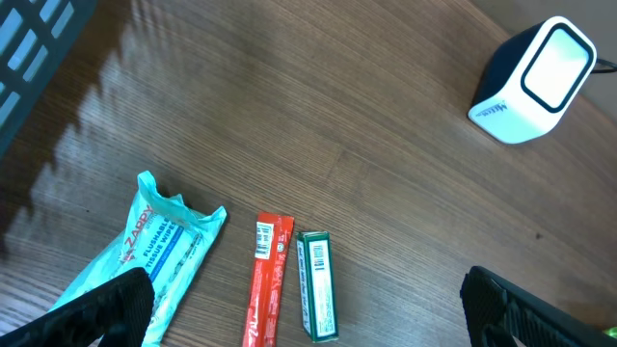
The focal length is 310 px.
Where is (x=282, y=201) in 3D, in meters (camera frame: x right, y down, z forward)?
(-0.026, 0.027, 0.310)

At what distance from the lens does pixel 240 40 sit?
12.27 inches

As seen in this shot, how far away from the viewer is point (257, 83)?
12.34 inches

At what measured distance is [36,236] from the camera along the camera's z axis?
0.241m

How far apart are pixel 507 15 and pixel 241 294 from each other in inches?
20.18

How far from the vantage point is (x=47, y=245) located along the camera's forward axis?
24.3cm

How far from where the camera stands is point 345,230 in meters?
0.329

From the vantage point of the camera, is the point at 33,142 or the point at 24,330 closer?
the point at 24,330

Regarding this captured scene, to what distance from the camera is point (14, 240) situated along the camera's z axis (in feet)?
0.776

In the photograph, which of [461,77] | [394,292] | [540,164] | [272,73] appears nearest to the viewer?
[272,73]

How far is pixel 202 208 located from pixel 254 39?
0.177 m

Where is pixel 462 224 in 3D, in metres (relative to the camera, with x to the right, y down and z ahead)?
(0.187, 0.061, 0.382)

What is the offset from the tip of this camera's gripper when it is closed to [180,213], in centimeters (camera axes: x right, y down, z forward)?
(-10.4, -0.2, 15.9)

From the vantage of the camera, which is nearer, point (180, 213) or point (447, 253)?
point (180, 213)

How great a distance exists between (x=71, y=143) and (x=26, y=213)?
0.063 meters

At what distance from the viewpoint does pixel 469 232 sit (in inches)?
15.13

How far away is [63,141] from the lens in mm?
253

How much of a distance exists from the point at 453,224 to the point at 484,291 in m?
0.322

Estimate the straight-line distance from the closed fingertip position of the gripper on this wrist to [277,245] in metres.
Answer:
0.202

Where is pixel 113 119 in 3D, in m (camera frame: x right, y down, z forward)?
(-0.169, -0.047, 0.267)

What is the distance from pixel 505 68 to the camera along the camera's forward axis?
36.6 centimetres

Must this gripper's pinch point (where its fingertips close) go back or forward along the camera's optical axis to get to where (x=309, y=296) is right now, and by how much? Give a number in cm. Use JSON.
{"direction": "forward", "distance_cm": 18.0}

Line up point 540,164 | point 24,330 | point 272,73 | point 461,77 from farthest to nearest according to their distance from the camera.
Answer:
point 540,164 > point 461,77 > point 272,73 > point 24,330

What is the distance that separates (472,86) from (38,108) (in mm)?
468

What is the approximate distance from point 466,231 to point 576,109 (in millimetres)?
293

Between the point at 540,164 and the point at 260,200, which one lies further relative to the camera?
the point at 540,164

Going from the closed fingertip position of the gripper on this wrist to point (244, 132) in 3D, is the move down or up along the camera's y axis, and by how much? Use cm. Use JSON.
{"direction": "up", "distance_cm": 7.4}
